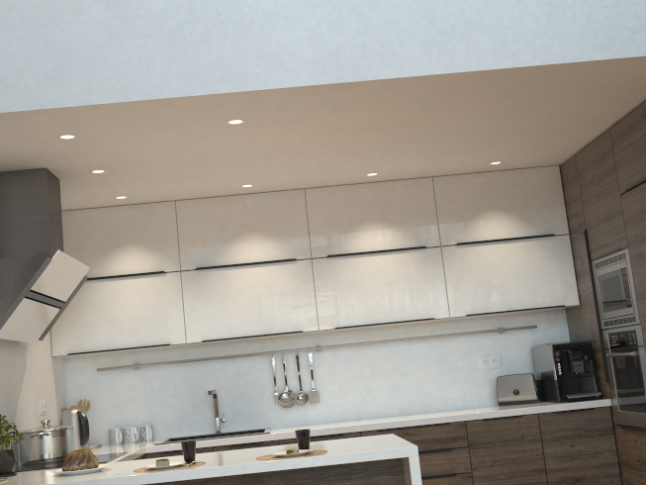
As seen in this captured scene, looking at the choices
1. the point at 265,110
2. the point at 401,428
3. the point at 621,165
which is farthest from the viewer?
the point at 401,428

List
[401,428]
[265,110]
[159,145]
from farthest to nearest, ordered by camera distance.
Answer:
[401,428]
[159,145]
[265,110]

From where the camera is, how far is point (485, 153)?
5391mm

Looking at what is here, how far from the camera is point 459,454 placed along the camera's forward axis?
535 cm

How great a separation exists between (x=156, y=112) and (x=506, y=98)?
1.68 metres

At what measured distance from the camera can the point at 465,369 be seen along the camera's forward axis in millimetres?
6017

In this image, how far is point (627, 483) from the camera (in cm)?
529

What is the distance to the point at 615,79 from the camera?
4.16 meters

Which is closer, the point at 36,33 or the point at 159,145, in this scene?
the point at 36,33

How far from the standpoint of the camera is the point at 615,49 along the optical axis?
3.86 m

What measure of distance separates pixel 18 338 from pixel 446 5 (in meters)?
2.77

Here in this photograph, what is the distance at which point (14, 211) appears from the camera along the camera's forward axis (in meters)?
4.60

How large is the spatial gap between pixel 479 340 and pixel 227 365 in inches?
68.2

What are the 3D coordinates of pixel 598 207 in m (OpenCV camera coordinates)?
(1.66, -0.21, 5.33)

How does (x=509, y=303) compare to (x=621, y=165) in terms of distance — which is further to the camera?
(x=509, y=303)

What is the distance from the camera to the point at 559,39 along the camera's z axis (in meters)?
3.86

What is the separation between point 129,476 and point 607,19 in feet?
9.24

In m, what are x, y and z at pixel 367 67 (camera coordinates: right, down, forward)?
(0.19, -0.76, 3.80)

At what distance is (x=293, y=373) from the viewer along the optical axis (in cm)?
596

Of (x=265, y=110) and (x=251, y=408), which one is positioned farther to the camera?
(x=251, y=408)

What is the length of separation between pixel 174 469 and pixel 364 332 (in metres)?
2.64

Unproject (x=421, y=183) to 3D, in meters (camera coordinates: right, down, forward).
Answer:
(0.66, -0.39, 5.87)

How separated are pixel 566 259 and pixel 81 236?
3196 mm
